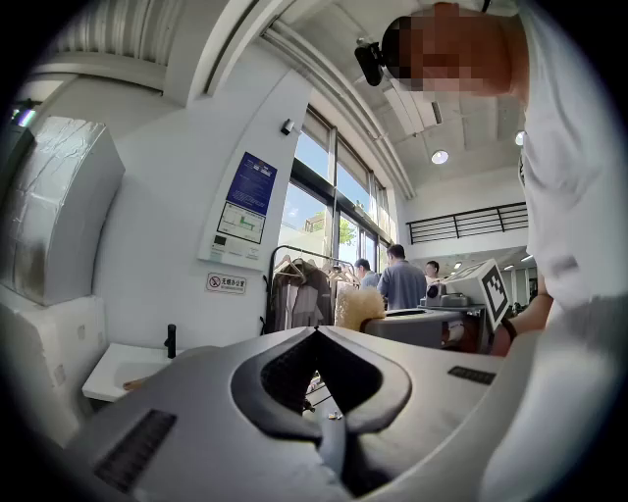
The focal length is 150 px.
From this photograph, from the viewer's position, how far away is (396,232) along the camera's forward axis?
382.6 cm

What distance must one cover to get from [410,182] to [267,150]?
4.992m

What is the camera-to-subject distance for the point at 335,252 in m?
2.014

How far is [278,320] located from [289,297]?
0.197 meters

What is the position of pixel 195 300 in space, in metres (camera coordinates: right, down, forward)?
(-0.696, 0.287, 0.696)

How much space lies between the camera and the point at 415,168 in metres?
4.499

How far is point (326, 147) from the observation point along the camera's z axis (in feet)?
8.508

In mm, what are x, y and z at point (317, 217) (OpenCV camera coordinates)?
(23, -485, 2058)

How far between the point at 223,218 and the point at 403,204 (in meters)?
5.726

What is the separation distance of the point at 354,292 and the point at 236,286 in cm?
94.0

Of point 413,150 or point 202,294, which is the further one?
point 413,150

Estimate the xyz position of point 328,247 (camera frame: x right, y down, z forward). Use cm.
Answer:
(16.9, -5.0, 199.3)

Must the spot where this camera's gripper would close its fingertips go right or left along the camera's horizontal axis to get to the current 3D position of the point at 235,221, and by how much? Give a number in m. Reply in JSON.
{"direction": "left", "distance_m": 0.531}

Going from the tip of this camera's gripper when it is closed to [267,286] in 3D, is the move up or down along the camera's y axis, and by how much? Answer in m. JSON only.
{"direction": "down", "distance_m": 0.200}

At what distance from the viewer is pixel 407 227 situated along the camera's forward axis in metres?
4.562

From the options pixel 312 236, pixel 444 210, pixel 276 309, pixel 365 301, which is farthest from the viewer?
pixel 444 210

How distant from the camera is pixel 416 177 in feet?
14.846

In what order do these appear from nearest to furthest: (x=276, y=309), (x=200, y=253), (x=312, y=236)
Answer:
(x=200, y=253) → (x=276, y=309) → (x=312, y=236)

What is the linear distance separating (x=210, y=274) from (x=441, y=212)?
5.708 m

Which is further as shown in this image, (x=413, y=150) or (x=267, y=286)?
(x=413, y=150)

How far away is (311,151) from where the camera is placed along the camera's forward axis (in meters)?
2.251

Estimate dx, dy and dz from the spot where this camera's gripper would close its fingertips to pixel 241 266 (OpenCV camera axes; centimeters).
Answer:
(-48.0, 4.2, 77.5)

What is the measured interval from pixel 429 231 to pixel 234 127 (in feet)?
17.522

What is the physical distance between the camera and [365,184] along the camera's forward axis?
362.4 cm

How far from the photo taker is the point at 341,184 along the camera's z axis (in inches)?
106.00

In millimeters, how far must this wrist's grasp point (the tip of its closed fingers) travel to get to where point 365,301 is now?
47

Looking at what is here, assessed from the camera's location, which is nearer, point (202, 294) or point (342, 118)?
point (202, 294)
